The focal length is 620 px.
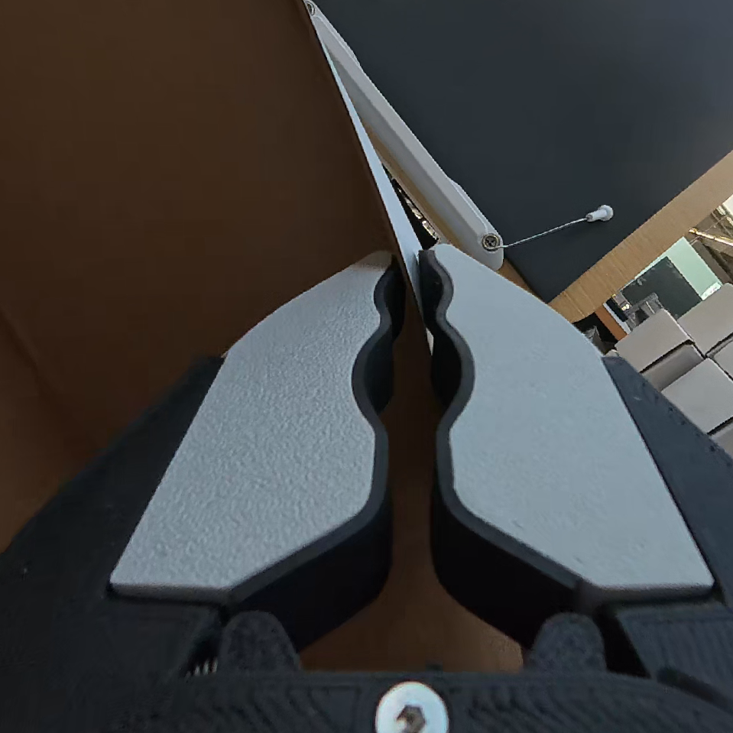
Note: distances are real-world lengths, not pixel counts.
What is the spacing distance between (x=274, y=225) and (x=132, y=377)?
2.22 inches

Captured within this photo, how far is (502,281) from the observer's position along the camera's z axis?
11.1cm

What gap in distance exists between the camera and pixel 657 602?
0.211 feet

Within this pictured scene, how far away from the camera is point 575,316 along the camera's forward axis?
390mm

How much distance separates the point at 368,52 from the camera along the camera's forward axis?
38.5 centimetres

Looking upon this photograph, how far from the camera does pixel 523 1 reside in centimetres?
39.9

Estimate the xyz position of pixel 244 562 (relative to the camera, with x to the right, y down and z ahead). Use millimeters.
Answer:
(-13, 20, 71)

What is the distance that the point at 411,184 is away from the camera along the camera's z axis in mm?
386

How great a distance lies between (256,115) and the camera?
0.151m

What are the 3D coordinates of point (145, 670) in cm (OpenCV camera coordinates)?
(-2.0, 2.7, 6.2)

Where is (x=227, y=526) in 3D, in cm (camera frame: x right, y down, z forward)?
(-1.5, 1.7, 7.4)

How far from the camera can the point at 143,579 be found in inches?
2.76

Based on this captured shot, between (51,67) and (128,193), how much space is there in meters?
0.037

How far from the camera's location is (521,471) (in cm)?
7.8
